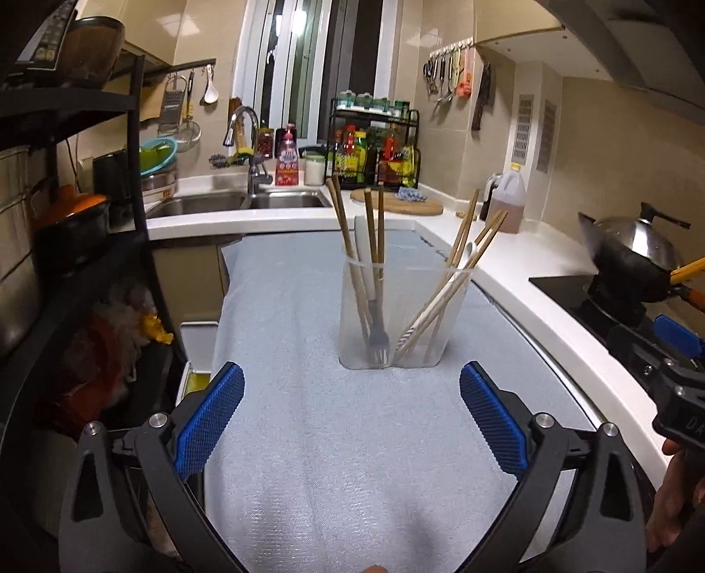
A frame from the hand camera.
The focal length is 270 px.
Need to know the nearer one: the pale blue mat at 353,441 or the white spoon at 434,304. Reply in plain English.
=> Of the pale blue mat at 353,441 and the white spoon at 434,304, the shallower in depth is the pale blue mat.
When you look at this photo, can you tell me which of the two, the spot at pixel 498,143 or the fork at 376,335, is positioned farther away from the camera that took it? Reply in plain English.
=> Of the spot at pixel 498,143 and the fork at 376,335, the more remote from the camera is the spot at pixel 498,143.
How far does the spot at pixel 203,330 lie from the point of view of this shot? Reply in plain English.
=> The z-distance from the camera to the spot at pixel 203,330 is 31.3 inches.
